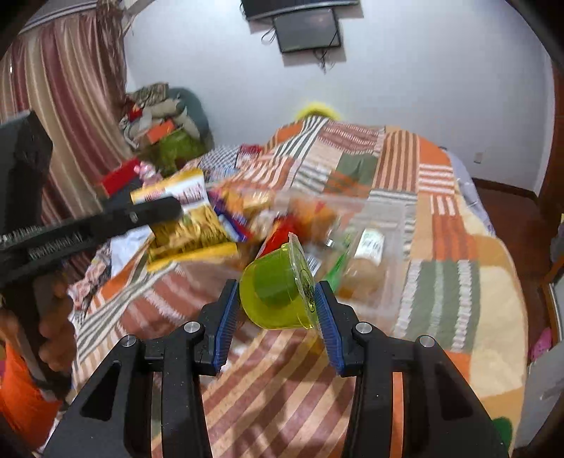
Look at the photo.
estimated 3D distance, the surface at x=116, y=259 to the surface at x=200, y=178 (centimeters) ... 68
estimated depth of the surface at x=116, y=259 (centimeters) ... 62
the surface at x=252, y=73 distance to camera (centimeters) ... 122
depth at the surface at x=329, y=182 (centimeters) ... 51
